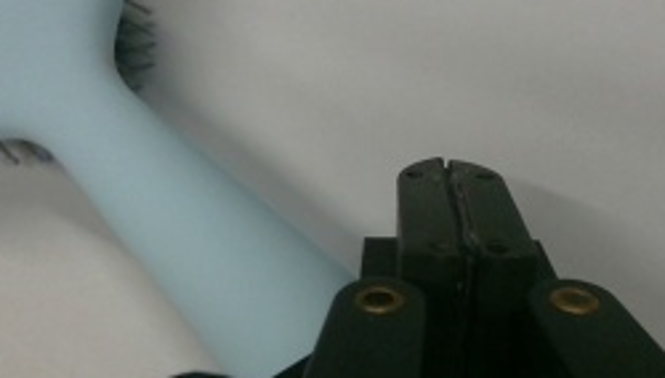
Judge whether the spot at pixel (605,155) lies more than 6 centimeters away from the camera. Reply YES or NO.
YES
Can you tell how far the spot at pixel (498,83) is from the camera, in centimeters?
12.9
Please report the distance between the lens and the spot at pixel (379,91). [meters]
0.137
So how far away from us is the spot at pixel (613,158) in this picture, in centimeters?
11.6
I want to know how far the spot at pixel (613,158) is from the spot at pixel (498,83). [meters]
0.030
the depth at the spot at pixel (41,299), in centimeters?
14.4
